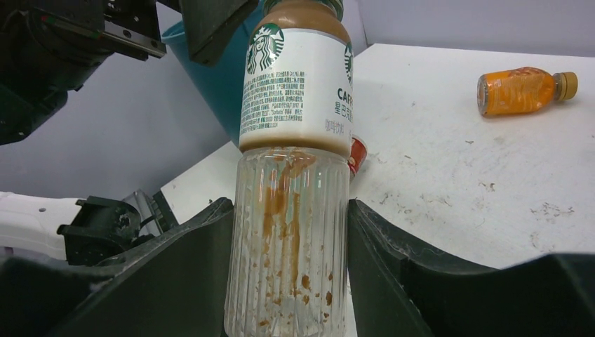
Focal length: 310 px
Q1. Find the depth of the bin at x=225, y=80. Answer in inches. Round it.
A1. About 18 inches from the camera.

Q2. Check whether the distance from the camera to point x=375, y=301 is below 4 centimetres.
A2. no

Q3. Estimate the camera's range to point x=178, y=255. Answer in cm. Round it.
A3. Somewhere near 8 centimetres.

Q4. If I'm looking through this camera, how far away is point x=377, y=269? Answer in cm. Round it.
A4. The camera is 9 centimetres from point x=377, y=269.

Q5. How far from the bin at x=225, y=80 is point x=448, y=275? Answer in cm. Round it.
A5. Roughly 45 centimetres.

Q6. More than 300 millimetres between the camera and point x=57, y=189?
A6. yes

